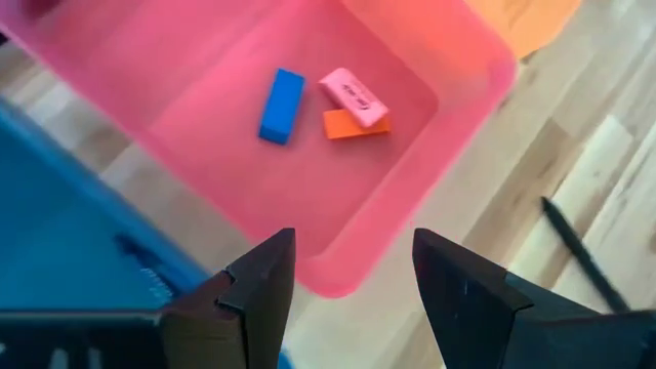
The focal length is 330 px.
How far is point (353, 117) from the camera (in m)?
0.234
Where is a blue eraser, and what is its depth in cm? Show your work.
Pixel: (281, 105)
Endpoints: (271, 142), (291, 71)
Size in pixels = sqrt((291 - 271)^2 + (142 - 71)^2) = 74 px
Real size: about 5.1 cm
Depth = focal length * real size / size in pixels = 330 * 5.1 / 74 = 22.7 cm
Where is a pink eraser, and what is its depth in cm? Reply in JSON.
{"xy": [353, 96], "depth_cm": 23.2}
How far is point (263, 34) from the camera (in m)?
0.237
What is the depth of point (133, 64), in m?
0.217
